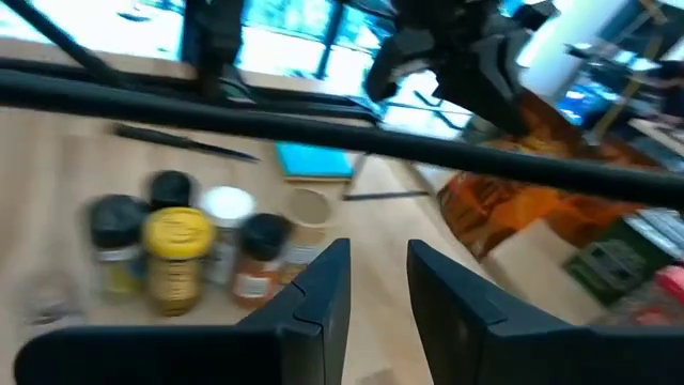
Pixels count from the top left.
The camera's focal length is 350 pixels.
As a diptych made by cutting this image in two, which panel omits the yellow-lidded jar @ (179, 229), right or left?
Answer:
right
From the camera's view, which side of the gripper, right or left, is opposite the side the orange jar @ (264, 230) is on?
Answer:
right
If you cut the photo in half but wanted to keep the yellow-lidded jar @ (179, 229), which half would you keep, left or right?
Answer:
left
